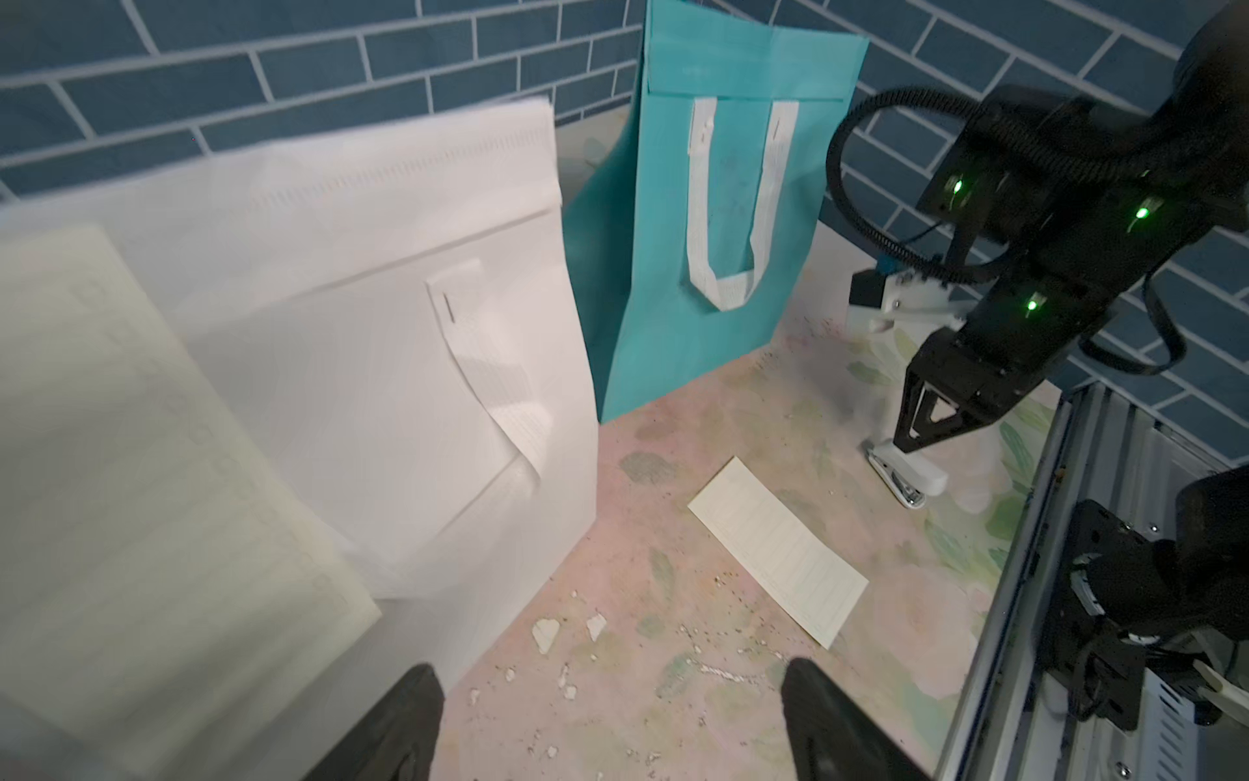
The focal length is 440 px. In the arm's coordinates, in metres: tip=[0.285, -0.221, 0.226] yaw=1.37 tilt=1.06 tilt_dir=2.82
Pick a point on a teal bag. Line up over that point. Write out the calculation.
Teal bag: at (691, 218)
Going straight down, the gripper lands at: (542, 705)
Error right in the image ~ 0.068 m
Error up in the image ~ 0.257 m
Image right, in the arm's axes = (cos(yaw), sin(yaw)) = (cos(1.37), sin(1.37)) = (0.199, 0.980)
Image up, in the arm's axes = (-sin(yaw), cos(yaw)) = (-0.980, 0.199)
Move = error right * image right + error up * image up = 0.068 * (0.199, 0.980) + 0.257 * (-0.980, 0.199) = (-0.238, 0.118) m
Target = tip + move = (0.285, -0.221) + (-0.238, 0.118) = (0.047, -0.103) m
Distance to move = sqrt((-0.238)**2 + 0.118**2) = 0.266 m
Lined up to begin with (within 0.02 m)? 0.266 >= 0.02, so no
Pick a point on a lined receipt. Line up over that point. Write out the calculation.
Lined receipt: at (808, 578)
Going straight down, the gripper lands at: (542, 705)
Error right in the image ~ 0.205 m
Error up in the image ~ 0.081 m
Image right, in the arm's axes = (cos(yaw), sin(yaw)) = (cos(1.37), sin(1.37)) = (0.199, 0.980)
Image up, in the arm's axes = (-sin(yaw), cos(yaw)) = (-0.980, 0.199)
Move = error right * image right + error up * image up = 0.205 * (0.199, 0.980) + 0.081 * (-0.980, 0.199) = (-0.039, 0.217) m
Target = tip + move = (0.285, -0.221) + (-0.039, 0.217) = (0.246, -0.004) m
Distance to move = sqrt((-0.039)**2 + 0.217**2) = 0.220 m
Lined up to begin with (within 0.02 m)? 0.220 >= 0.02, so no
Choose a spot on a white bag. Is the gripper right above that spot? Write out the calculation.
White bag: at (349, 267)
Going straight down, the gripper lands at: (542, 705)
Error right in the image ~ -0.082 m
Error up in the image ~ 0.100 m
Image right, in the arm's axes = (cos(yaw), sin(yaw)) = (cos(1.37), sin(1.37)) = (0.199, 0.980)
Image up, in the arm's axes = (-sin(yaw), cos(yaw)) = (-0.980, 0.199)
Move = error right * image right + error up * image up = -0.082 * (0.199, 0.980) + 0.100 * (-0.980, 0.199) = (-0.114, -0.060) m
Target = tip + move = (0.285, -0.221) + (-0.114, -0.060) = (0.171, -0.281) m
Distance to move = sqrt((-0.114)**2 + (-0.060)**2) = 0.129 m
Lined up (within 0.02 m)? 0.129 >= 0.02, so no
